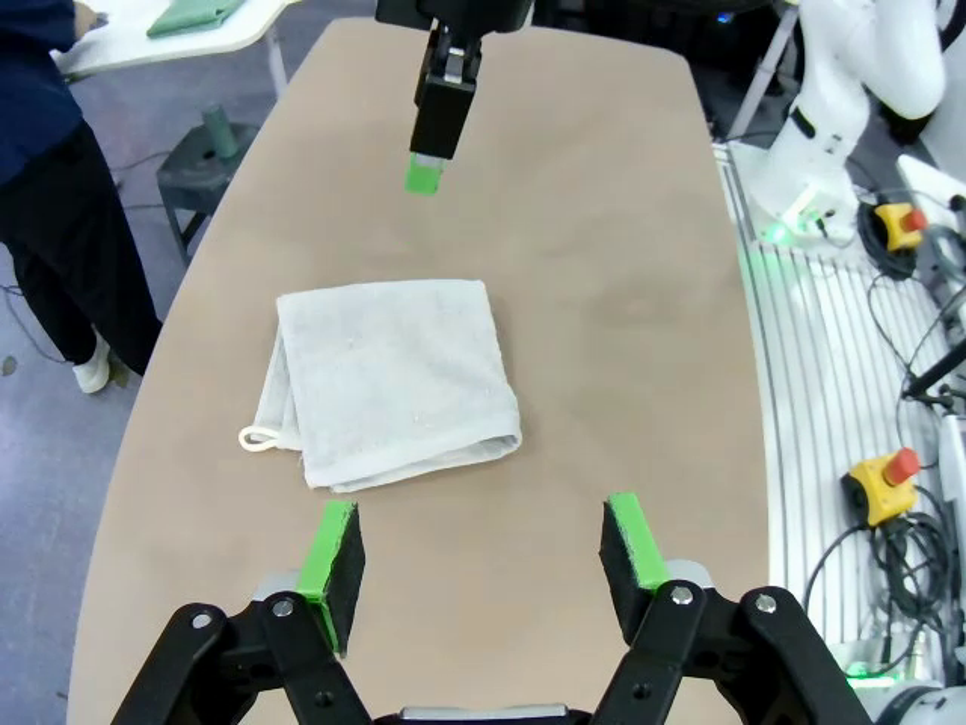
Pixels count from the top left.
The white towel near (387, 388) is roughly 218 millimetres across.
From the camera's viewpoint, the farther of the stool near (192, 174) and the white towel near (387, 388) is the stool.
